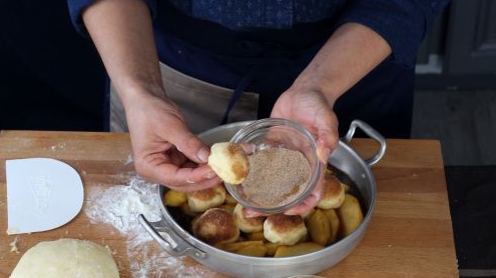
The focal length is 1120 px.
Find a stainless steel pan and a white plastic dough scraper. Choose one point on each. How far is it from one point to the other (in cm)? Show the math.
Stainless steel pan: at (270, 264), depth ≈ 137.7 cm
White plastic dough scraper: at (41, 194), depth ≈ 156.6 cm
Offset in the image plane ≈ 32.2 cm
Depth offset = 156.6 − 137.7 = 18.9 cm
Straight-line distance = √(offset in the image plane² + depth offset²) = √(32.2² + 18.9²) = 37.3 cm
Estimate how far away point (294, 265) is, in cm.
139.0
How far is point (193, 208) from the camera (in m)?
1.495
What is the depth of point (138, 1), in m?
1.573
